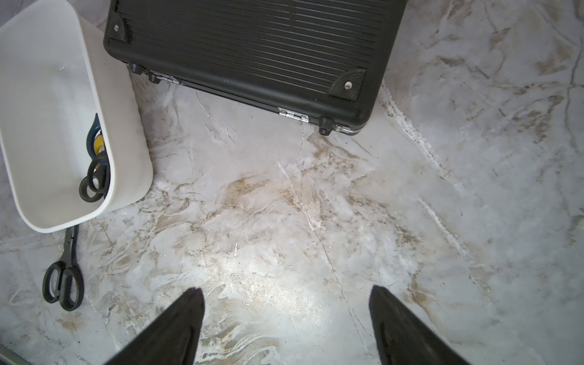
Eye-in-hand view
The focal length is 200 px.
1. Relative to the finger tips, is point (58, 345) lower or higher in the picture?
lower
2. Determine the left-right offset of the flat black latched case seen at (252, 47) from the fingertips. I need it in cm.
left 3.4 centimeters
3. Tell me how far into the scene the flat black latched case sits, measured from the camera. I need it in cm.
around 18.9 centimeters
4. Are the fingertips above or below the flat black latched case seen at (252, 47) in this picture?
below
